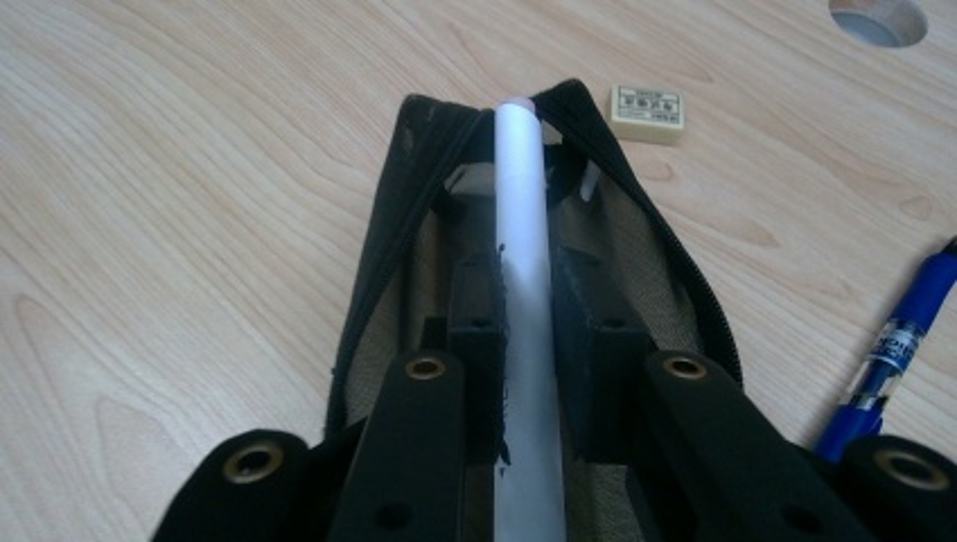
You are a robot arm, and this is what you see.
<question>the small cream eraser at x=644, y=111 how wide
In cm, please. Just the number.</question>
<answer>3.2</answer>
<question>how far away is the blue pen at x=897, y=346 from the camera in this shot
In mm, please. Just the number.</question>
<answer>175</answer>
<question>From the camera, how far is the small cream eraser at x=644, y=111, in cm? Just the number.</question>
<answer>21.7</answer>
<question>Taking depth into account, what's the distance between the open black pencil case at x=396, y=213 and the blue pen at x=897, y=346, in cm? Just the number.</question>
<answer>18.4</answer>
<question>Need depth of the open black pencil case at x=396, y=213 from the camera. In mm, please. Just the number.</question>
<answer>125</answer>
